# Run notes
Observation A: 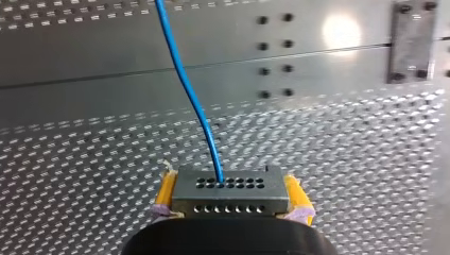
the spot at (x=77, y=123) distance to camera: 42 cm
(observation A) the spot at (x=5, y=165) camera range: 44 cm
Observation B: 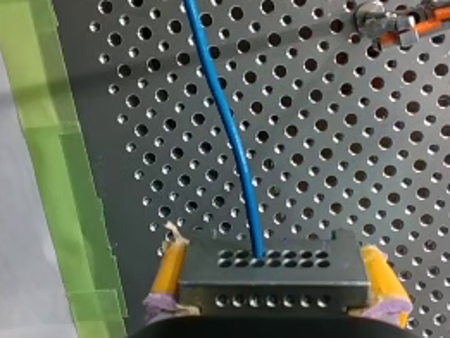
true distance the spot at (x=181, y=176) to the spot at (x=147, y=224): 4 cm
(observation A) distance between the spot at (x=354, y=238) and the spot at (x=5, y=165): 51 cm
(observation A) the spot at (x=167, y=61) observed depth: 40 cm
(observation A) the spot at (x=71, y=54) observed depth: 39 cm
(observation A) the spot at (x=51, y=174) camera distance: 44 cm
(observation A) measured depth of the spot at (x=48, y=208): 46 cm
